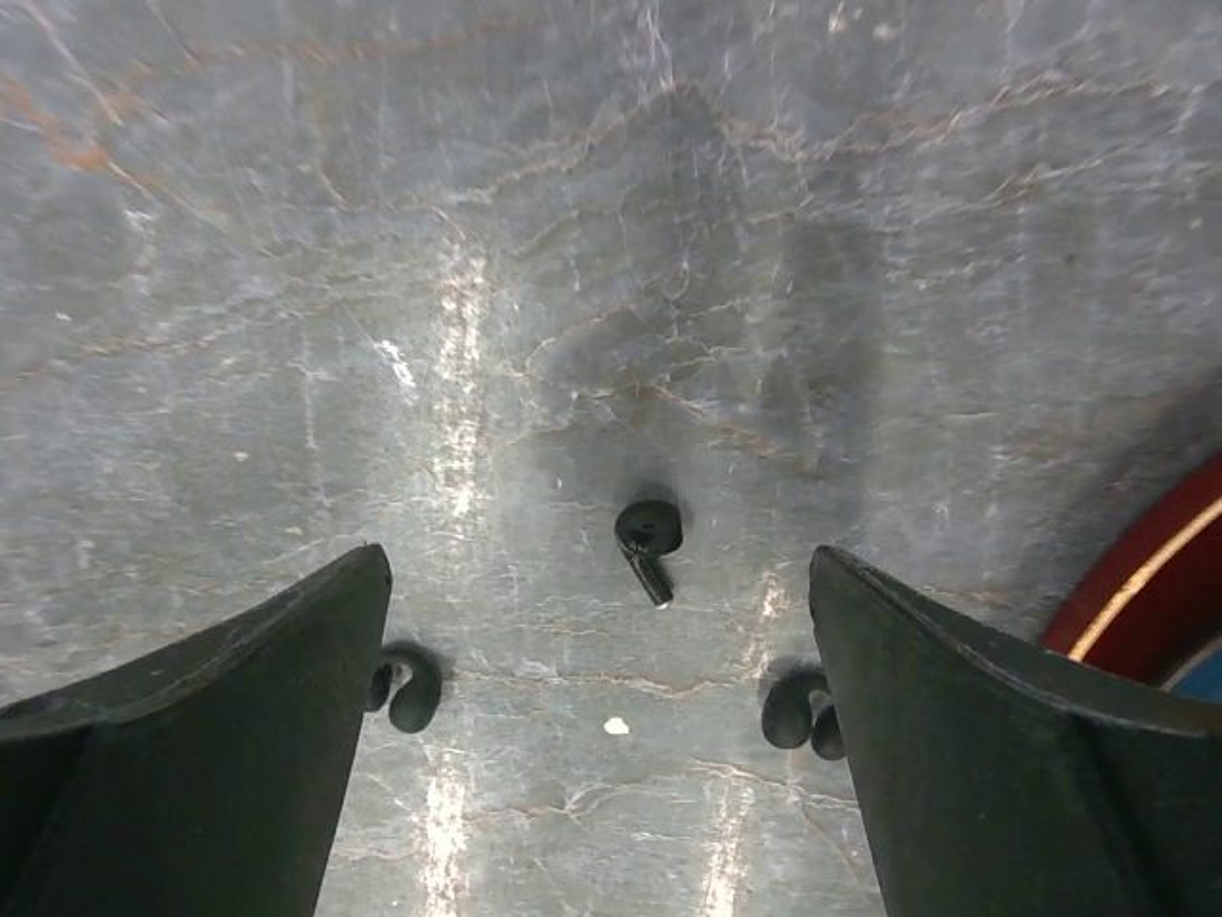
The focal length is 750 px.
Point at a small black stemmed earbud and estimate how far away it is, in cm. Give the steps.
Location: (413, 705)
Edge pixels: (393, 724), (420, 648)
Span in the image = √((420 - 393)² + (724 - 648)²) = 81 px
Physical span ≈ 2.2 cm
Depth = focal length × physical span / span in the image = 750 × 2.2 / 81 = 20.4 cm
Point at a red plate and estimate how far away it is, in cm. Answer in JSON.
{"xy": [1142, 612], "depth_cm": 17.2}
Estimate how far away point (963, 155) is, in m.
0.170
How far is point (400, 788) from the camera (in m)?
0.241
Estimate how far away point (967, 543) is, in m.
0.195
